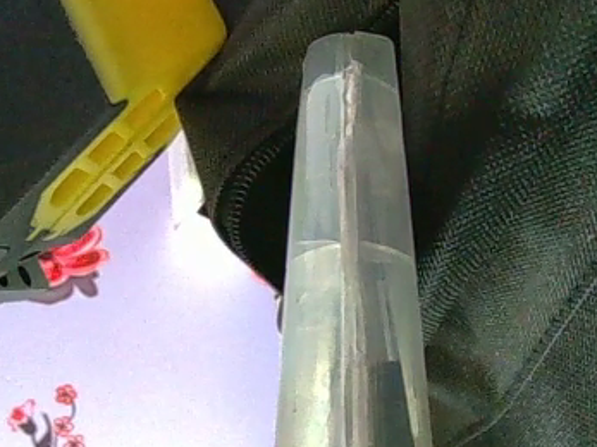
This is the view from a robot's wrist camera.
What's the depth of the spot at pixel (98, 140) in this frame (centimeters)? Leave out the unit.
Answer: 14
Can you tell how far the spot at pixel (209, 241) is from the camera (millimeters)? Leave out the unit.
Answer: 734
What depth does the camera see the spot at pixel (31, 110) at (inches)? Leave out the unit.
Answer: 5
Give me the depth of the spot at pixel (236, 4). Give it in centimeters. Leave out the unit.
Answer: 16
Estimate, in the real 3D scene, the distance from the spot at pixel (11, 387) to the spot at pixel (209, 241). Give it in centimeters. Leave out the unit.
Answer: 24
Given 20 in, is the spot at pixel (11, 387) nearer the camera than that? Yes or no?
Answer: No.
